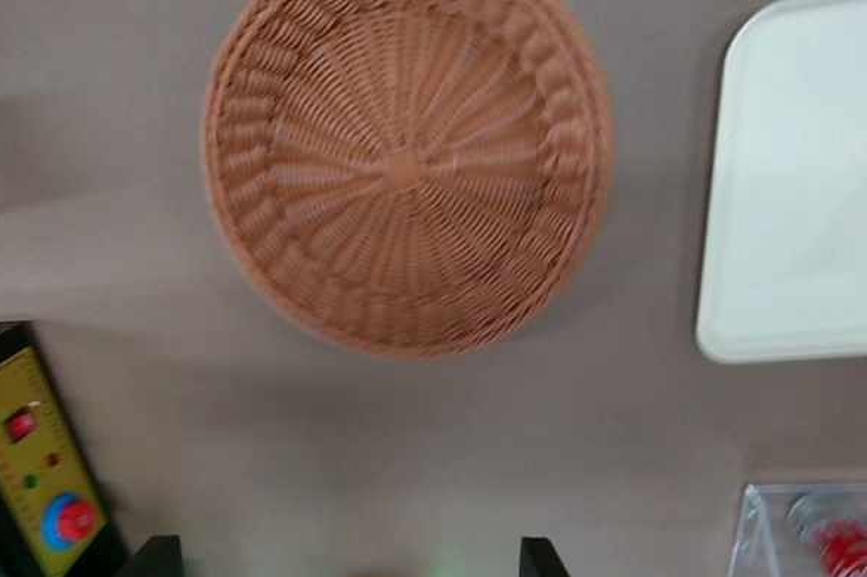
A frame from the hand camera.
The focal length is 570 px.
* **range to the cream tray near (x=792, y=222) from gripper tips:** 44.8 cm
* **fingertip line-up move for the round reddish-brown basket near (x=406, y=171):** 2.1 cm to the right; 15.1 cm up
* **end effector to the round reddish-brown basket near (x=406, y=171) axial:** 31.1 cm
